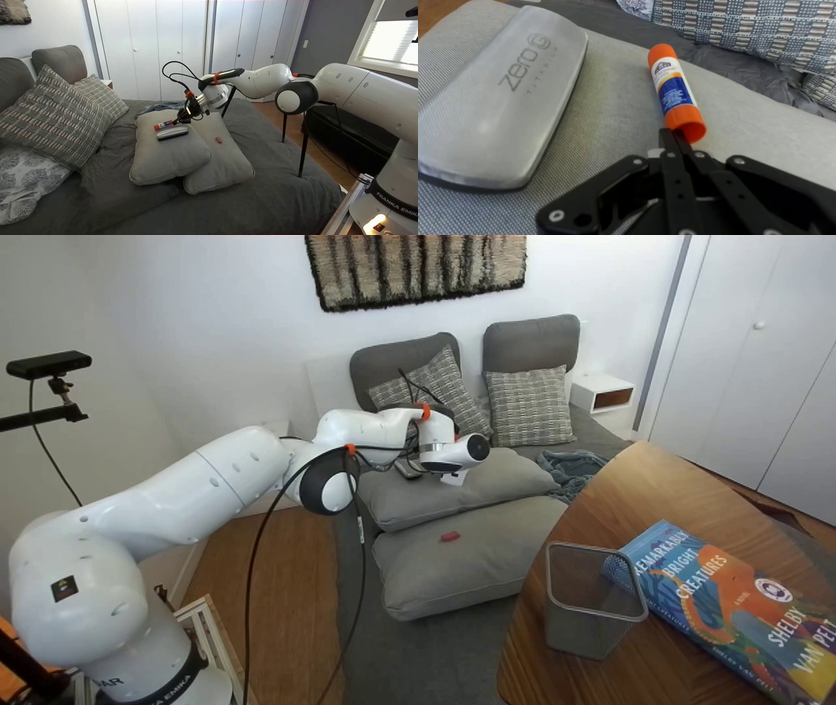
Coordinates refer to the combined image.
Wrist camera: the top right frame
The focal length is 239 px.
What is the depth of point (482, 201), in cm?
13.0
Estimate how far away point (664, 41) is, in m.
0.563
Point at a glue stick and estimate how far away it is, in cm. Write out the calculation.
Pixel: (674, 85)
Edge pixels: (659, 100), (690, 88)
Size in the image = sqrt((690 - 659)**2 + (100 - 88)**2) = 33 px
Real size ~ 2.6 cm
Distance from the camera = focal length * real size / size in the image = 239 * 2.6 / 33 = 18.8 cm
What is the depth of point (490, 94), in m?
0.129
